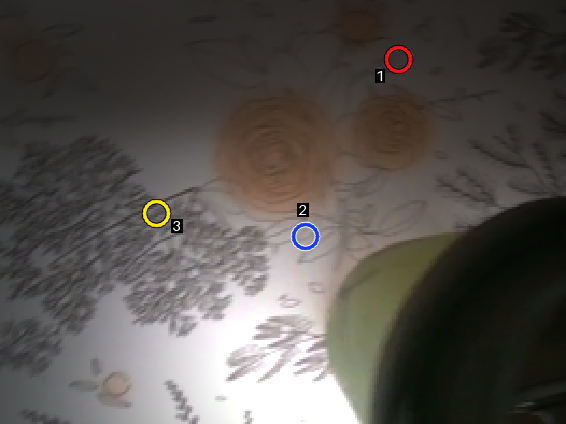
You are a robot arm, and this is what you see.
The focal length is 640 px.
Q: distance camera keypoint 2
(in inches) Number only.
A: 8.7
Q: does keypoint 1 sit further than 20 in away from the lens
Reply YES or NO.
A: NO.
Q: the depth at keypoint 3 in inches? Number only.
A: 8.4
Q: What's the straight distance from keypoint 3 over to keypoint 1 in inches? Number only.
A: 3.9
